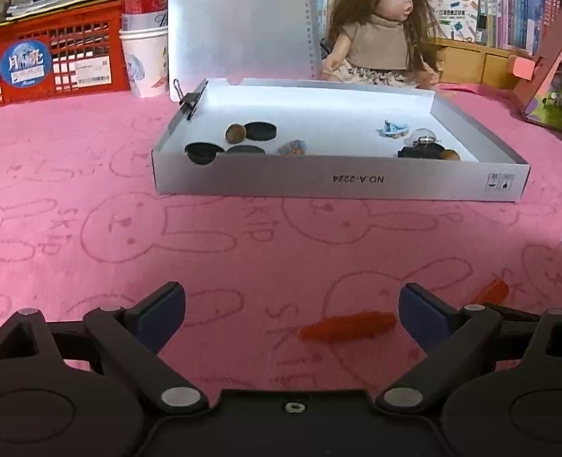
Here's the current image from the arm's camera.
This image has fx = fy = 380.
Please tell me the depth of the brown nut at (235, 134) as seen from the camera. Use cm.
roughly 34.3 cm

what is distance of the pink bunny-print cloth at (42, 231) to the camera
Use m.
roughly 0.229 m

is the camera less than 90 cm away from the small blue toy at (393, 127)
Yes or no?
yes

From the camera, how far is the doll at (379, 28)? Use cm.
roughly 49.0 cm

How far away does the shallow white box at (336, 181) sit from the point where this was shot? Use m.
roughly 0.266 m

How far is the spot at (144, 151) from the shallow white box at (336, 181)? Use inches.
roughly 7.3 in

